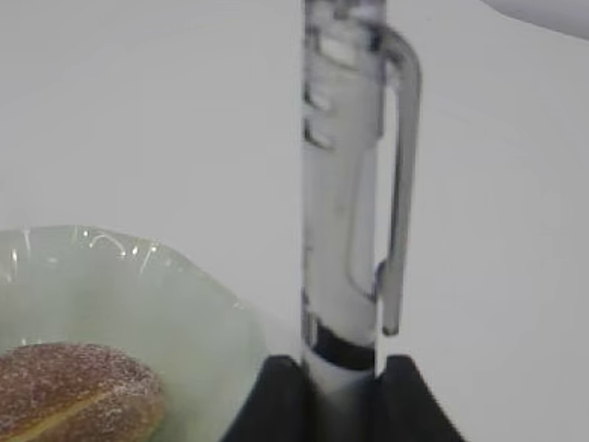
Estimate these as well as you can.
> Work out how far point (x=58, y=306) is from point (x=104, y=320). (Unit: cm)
2.5 cm
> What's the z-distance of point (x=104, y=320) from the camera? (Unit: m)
0.397 m
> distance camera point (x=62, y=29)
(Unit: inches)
28.3 in
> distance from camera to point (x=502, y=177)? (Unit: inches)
22.0 in
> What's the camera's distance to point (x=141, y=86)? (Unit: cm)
64.3 cm
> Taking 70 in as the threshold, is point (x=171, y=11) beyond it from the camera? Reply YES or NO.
NO
